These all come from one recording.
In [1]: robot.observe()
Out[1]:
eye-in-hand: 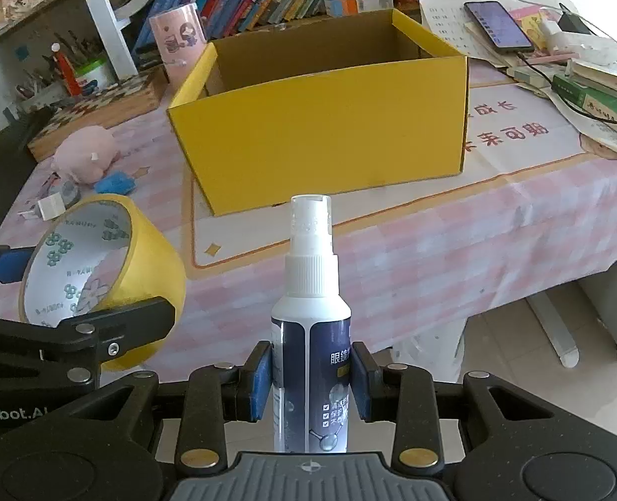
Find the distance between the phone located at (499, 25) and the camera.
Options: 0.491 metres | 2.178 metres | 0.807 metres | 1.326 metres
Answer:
0.491 metres
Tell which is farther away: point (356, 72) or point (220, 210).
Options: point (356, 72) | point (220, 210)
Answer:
point (220, 210)
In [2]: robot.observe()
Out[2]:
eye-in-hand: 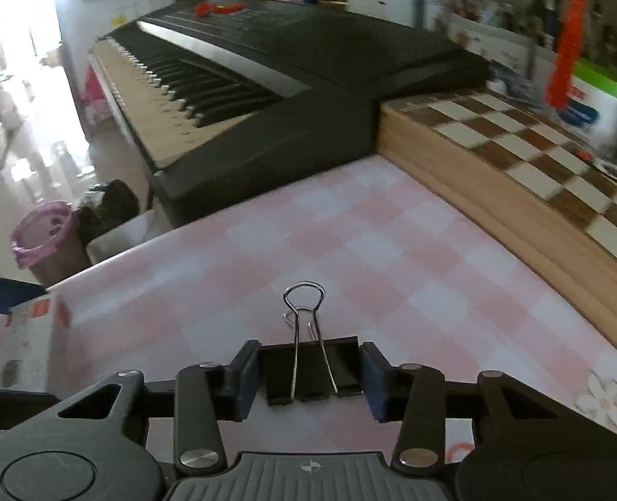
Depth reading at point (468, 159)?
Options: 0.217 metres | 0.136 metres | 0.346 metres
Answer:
0.217 metres
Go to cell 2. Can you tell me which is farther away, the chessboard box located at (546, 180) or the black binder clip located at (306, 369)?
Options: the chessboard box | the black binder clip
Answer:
the chessboard box
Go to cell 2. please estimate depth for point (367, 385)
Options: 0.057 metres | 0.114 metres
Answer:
0.114 metres
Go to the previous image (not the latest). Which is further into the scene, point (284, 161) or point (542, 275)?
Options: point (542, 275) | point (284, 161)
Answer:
point (542, 275)
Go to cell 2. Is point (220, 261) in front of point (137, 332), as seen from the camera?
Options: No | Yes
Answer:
No
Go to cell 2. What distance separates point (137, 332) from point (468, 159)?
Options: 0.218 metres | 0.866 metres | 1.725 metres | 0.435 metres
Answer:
0.218 metres
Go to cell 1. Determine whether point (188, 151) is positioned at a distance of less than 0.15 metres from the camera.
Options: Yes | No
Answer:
No
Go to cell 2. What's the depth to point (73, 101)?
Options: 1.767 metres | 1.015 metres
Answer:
1.767 metres
